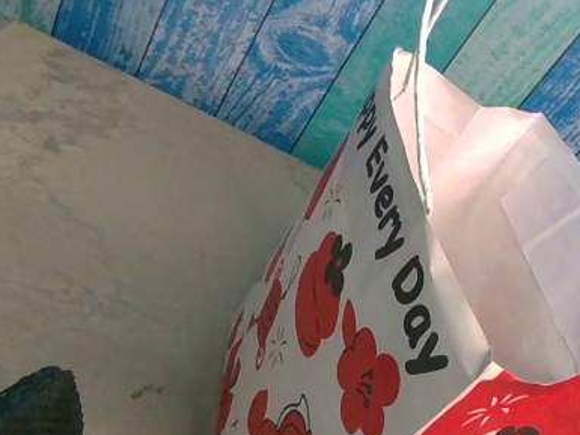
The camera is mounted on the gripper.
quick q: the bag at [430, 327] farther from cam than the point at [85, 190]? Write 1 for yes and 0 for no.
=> 0
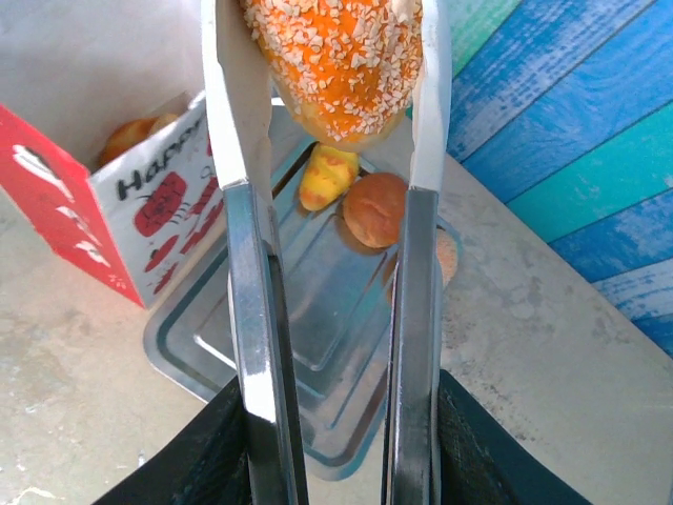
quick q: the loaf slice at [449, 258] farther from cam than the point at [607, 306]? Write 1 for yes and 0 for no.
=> 0
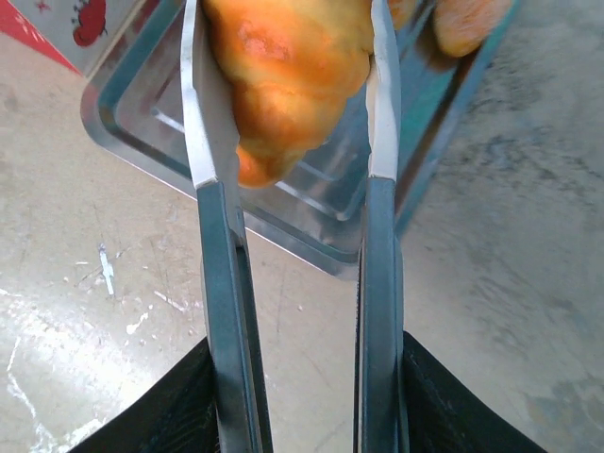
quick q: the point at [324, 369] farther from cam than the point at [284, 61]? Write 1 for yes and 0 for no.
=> 1
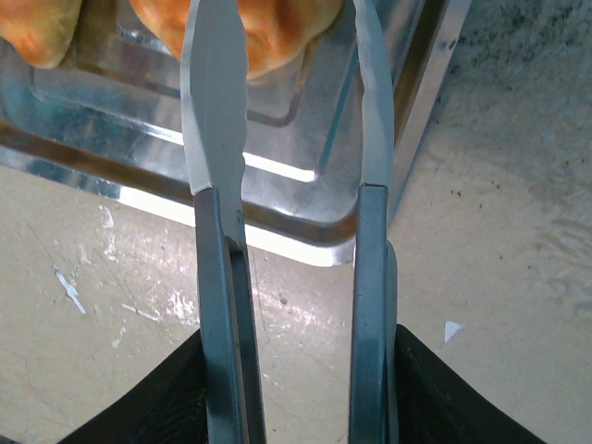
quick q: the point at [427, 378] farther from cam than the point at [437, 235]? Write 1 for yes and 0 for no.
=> 0
